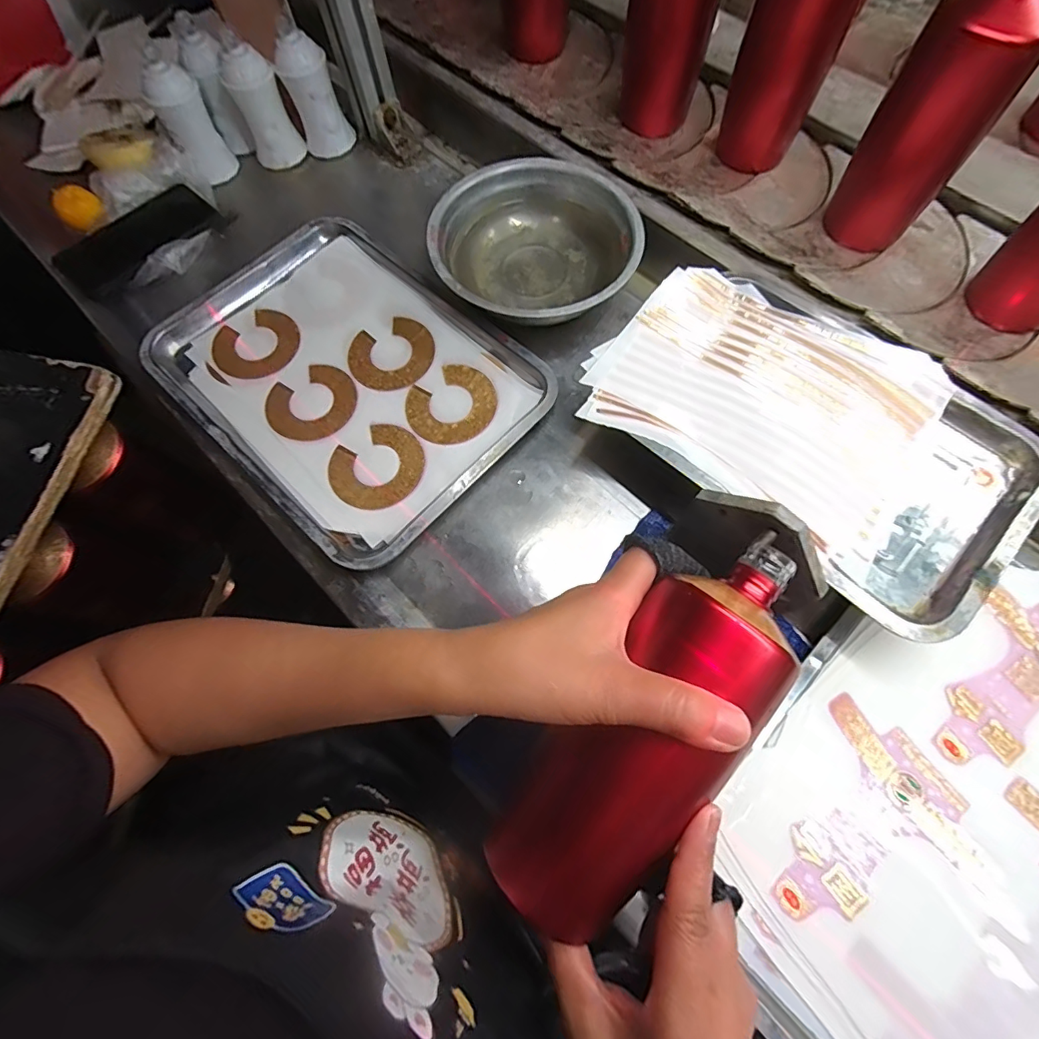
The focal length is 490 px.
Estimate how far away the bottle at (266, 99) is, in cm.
55.0
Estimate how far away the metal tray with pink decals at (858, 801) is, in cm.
32.6
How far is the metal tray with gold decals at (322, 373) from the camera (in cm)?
46.6
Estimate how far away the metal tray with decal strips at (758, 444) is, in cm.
38.6
